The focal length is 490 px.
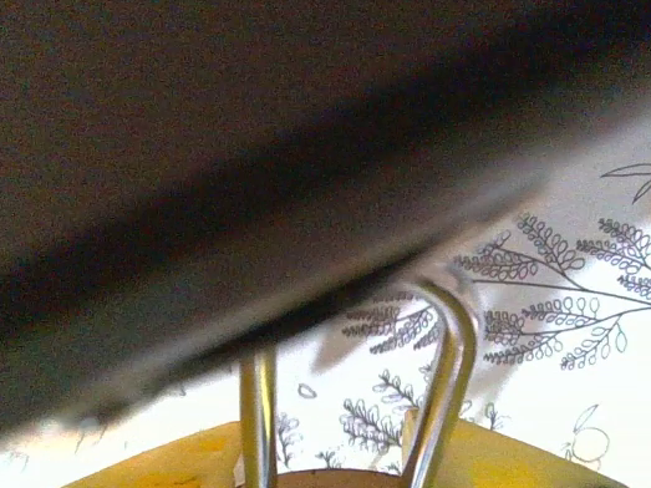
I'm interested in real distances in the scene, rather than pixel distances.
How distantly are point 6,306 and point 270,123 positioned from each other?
56mm

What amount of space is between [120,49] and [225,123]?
0.02 m

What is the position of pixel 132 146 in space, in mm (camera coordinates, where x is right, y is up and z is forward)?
(-33, 17, 84)

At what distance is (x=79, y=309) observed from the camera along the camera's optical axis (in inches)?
3.40

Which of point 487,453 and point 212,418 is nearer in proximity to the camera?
point 487,453

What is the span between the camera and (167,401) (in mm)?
98

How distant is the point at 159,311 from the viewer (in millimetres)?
90

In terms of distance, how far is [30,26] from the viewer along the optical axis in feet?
0.27

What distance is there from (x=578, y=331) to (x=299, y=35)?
86 mm

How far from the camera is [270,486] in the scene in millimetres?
68

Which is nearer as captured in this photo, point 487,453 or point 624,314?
point 487,453

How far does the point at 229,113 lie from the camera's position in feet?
0.28

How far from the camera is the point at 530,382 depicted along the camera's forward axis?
4.24 inches

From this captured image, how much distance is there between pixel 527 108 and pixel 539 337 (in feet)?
0.16

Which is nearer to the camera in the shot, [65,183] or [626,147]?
[65,183]

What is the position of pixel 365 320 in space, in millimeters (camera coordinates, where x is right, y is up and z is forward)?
(8, -16, 101)

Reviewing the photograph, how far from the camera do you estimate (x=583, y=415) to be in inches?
4.35
